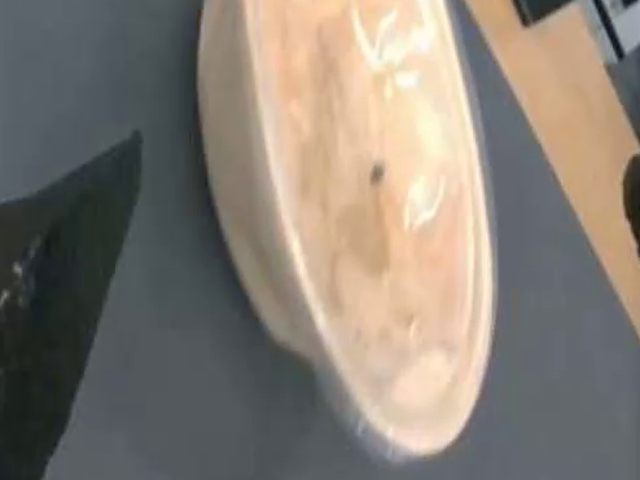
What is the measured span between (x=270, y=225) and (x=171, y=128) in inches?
3.19

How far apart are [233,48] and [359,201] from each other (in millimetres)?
99

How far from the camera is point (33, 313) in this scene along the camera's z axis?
0.092 m

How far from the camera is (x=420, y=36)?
11.38 inches

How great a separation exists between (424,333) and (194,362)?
0.093 metres

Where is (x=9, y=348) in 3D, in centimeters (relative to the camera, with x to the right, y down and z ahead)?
(-4.1, 1.1, 8.6)

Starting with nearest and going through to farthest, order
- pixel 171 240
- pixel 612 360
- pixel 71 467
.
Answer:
pixel 71 467 < pixel 171 240 < pixel 612 360

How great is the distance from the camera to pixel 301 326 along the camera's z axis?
0.199m

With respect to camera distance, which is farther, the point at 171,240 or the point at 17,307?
the point at 171,240

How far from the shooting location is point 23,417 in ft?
0.295

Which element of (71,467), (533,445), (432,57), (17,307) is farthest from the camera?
(533,445)

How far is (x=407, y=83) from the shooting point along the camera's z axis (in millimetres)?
291

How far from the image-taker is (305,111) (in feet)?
0.917

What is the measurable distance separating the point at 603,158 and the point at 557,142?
4.80 inches

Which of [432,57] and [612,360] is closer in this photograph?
[432,57]

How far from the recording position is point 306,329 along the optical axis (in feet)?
0.649

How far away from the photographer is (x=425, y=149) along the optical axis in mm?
291

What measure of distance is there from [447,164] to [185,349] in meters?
0.132

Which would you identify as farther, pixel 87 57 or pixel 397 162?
pixel 397 162

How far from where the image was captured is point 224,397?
251 mm

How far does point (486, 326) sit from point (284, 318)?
0.285 ft

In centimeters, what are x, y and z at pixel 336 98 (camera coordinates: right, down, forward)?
(0.7, -4.8, 28.7)

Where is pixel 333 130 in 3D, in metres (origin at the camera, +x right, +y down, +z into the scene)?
(0.006, -0.037, 0.286)
